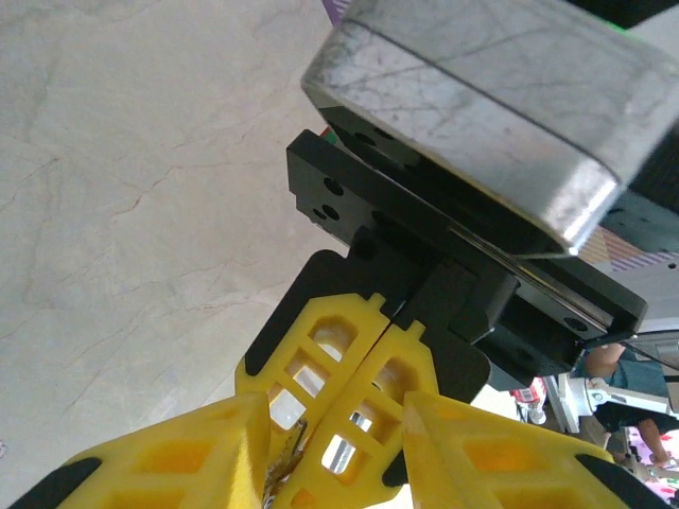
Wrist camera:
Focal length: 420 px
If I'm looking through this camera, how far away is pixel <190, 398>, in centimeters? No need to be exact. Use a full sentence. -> The camera sees pixel <190, 398> at a depth of 29 centimetres.
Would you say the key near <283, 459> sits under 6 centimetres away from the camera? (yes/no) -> No.
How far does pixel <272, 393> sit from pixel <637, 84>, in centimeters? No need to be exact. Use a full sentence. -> The straight-line distance between pixel <637, 84> and pixel <272, 393> is 9 centimetres.
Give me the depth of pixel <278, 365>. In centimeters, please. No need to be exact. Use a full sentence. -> The estimated depth of pixel <278, 365> from the camera is 10 centimetres.
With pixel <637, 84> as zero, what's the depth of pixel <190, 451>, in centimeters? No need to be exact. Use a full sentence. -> The extra depth of pixel <190, 451> over pixel <637, 84> is 3 centimetres.
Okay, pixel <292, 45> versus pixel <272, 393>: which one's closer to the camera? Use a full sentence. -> The nearer to the camera, of pixel <292, 45> and pixel <272, 393>, is pixel <272, 393>.
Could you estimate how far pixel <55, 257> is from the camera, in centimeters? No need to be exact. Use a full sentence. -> Pixel <55, 257> appears at a camera distance of 24 centimetres.
